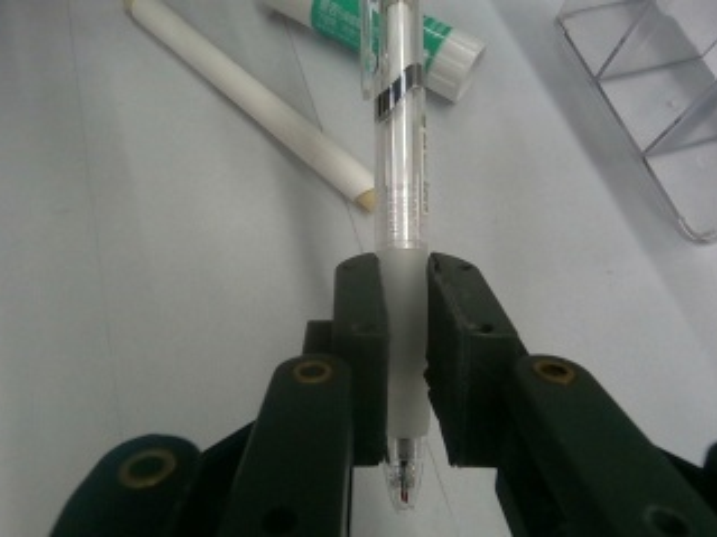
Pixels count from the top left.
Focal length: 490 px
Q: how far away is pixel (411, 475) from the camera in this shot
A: 9.1 centimetres.
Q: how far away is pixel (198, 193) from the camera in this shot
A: 18.6 centimetres.
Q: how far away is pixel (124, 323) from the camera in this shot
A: 16.6 centimetres.
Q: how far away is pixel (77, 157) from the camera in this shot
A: 18.8 centimetres.
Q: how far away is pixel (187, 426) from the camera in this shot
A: 15.5 centimetres.
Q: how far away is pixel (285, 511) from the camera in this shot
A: 4.8 centimetres.
